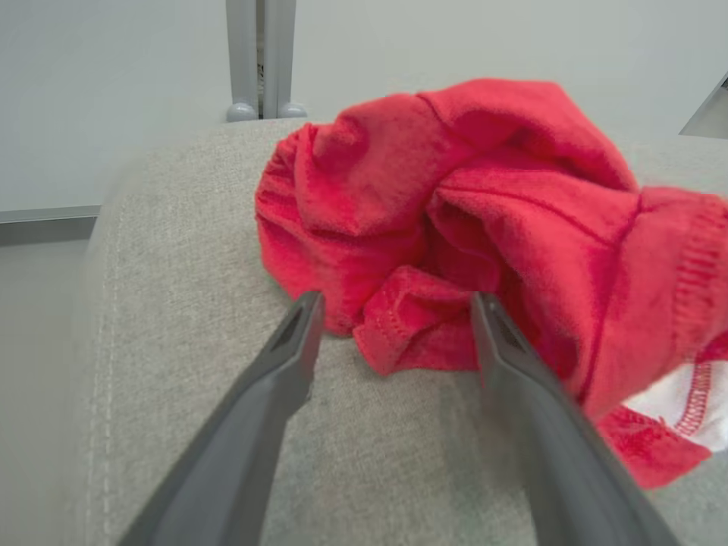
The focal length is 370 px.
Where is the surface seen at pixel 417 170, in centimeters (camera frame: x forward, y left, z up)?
(11.2, -1.6, 3.0)

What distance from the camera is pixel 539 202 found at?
96 mm

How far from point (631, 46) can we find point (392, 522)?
84.9 centimetres

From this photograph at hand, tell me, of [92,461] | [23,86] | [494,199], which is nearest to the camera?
[494,199]

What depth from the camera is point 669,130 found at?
81.1cm

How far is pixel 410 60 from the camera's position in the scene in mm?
561

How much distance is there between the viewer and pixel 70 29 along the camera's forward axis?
428mm

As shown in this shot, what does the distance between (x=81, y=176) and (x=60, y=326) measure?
8.39 inches

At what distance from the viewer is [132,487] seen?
12.1cm

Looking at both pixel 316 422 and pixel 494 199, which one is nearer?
pixel 494 199

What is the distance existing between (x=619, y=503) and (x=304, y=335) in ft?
0.228

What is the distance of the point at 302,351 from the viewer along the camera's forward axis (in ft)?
0.287

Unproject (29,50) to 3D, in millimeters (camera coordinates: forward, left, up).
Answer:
(428, 373, 249)

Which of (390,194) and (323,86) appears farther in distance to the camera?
(323,86)

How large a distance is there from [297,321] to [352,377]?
0.169 feet

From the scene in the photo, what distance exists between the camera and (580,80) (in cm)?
66.1

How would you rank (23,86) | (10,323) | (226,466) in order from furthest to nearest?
(10,323) > (23,86) > (226,466)

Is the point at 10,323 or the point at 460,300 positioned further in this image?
the point at 10,323

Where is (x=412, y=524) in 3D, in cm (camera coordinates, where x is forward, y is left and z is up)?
(10.6, -1.5, -7.7)

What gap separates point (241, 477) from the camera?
6.2cm

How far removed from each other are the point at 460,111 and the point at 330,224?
53 millimetres

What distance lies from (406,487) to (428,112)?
113 millimetres

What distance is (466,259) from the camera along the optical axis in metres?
0.123
